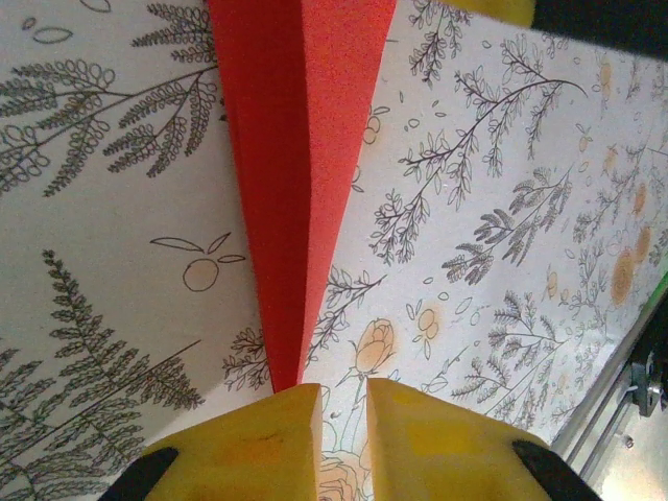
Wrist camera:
What depth would a depth sensor at the camera report for the spot at (109, 278)? No need to be exact. Use a full sentence.
The range from the camera to the spot at (109, 278) is 8 cm.
I need to know which is nearer the camera, the spot at (66, 209) or the spot at (351, 43). Use a full sentence.
Of the spot at (66, 209) and the spot at (351, 43), the shallower in depth is the spot at (66, 209).
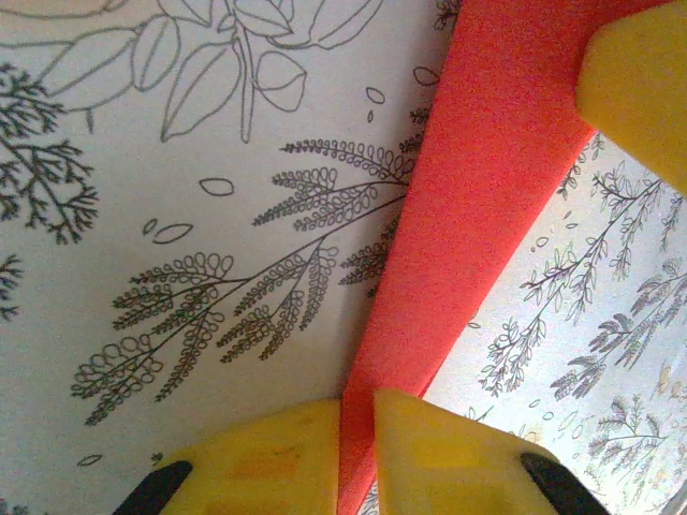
What depth would a depth sensor at the camera report for the spot at (452, 107)? No need to be exact. Use a full sentence.
The range from the camera to the spot at (452, 107) is 8 cm.
I need to know which is nearer the camera, the spot at (649, 487) or the spot at (593, 39). Use a full sentence.
Of the spot at (649, 487) and the spot at (593, 39), the shallower in depth is the spot at (593, 39).
